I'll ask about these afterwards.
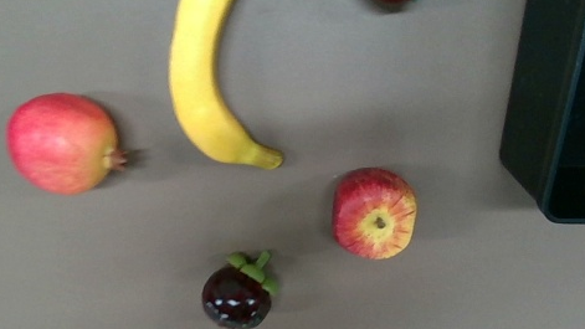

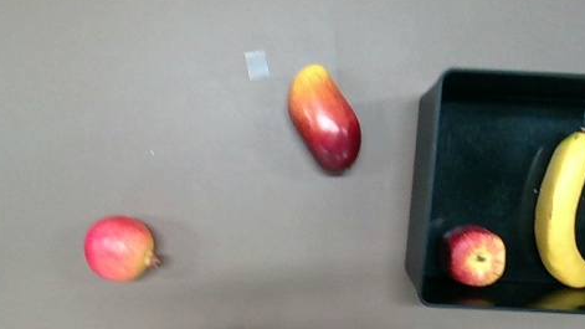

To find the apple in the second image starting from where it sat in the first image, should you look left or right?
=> right
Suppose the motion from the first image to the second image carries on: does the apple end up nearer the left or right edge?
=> right
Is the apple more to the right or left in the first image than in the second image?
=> left
